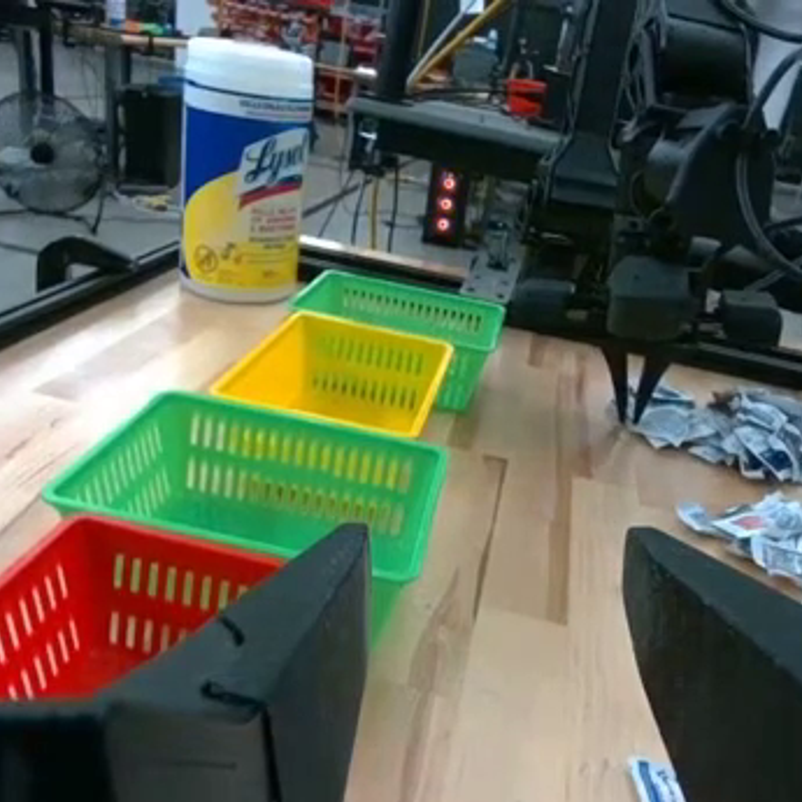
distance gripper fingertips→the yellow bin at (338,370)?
0.401 metres.
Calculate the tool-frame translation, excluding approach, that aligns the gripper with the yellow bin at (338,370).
Left: 0.075 metres / down: 0.082 metres.
